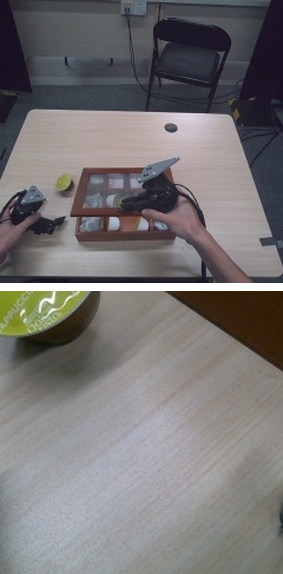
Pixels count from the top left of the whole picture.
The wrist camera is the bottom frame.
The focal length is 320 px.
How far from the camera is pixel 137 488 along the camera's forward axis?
0.345ft

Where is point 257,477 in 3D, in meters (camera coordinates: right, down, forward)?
(0.039, 0.015, 0.112)

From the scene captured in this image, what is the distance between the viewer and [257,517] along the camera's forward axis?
0.346 feet

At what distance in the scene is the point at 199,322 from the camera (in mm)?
145

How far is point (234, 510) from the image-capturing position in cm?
10.6

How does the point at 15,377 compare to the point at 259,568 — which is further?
the point at 15,377

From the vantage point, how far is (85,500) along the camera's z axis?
0.332 feet

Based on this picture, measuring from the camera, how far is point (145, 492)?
105mm

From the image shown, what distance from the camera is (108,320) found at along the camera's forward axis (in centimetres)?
14.0

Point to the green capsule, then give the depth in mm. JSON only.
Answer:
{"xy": [25, 298], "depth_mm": 98}

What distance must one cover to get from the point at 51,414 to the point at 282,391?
0.293 feet

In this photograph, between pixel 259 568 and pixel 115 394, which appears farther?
pixel 115 394

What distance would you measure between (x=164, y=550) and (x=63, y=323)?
3.09 inches

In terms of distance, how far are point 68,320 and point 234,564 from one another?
0.092m

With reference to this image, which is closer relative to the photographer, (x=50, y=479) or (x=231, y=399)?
(x=50, y=479)

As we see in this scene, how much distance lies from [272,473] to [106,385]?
0.067m

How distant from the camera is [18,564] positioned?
8.9cm

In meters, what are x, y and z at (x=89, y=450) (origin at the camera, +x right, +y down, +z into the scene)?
(-0.019, 0.006, 0.110)
